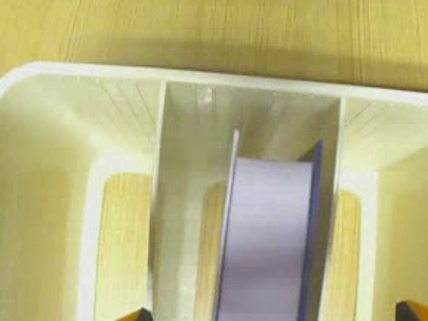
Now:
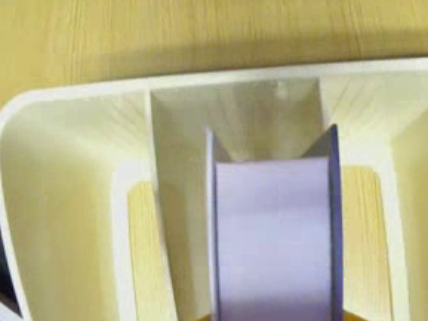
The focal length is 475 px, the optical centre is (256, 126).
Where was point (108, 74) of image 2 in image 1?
[108, 58]
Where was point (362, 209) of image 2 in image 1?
[340, 233]
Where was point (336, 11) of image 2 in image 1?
[344, 32]
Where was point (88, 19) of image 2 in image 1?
[94, 0]
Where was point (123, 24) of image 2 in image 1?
[129, 10]
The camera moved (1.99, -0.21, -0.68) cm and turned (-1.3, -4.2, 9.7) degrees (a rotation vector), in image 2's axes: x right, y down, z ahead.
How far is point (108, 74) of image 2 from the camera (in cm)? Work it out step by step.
Same point in image 1: (108, 58)
Lens distortion: too large to triangulate
Estimated depth ≈ 42.3 cm
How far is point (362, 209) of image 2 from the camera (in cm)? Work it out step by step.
Same point in image 1: (340, 233)
Lens distortion: too large to triangulate
Estimated depth ≈ 38.9 cm
